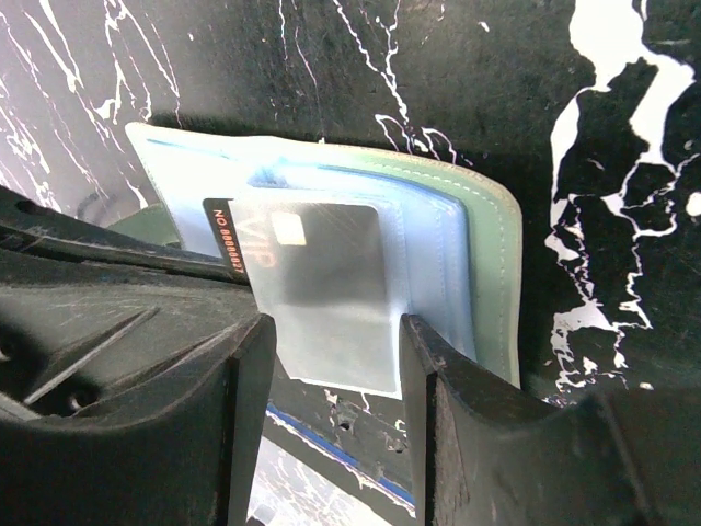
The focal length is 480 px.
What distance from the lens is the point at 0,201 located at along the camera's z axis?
150 millimetres

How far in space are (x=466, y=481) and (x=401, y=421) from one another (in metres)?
0.152

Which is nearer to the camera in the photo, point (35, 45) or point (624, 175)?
point (624, 175)

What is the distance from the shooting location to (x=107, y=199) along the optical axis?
262 mm

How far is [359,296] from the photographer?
14.8 centimetres

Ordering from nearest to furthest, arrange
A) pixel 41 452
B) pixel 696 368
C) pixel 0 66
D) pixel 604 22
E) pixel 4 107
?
pixel 41 452 < pixel 604 22 < pixel 696 368 < pixel 0 66 < pixel 4 107

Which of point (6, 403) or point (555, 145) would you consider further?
point (6, 403)

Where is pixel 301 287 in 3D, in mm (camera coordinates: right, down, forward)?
(-16, 8, 153)

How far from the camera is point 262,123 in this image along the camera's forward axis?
144mm

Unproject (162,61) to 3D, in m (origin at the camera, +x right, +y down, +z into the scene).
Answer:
(-0.062, -0.066, 0.157)

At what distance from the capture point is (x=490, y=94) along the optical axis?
96 millimetres

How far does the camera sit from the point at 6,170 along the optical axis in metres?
0.352

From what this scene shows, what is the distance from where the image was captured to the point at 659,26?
0.240 feet

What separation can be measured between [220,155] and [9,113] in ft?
0.653

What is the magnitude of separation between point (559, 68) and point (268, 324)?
0.314ft

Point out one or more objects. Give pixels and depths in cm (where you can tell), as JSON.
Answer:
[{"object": "clear pocket", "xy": [337, 351]}, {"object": "dark card", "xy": [314, 258], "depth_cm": 14.3}]

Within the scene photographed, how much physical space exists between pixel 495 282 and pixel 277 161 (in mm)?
71

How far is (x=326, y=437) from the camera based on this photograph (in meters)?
0.284
